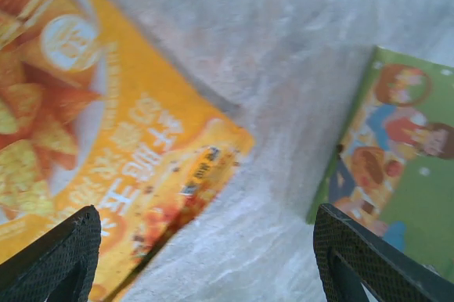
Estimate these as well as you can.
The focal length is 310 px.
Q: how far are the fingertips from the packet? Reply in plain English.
That's about 6.6 centimetres.
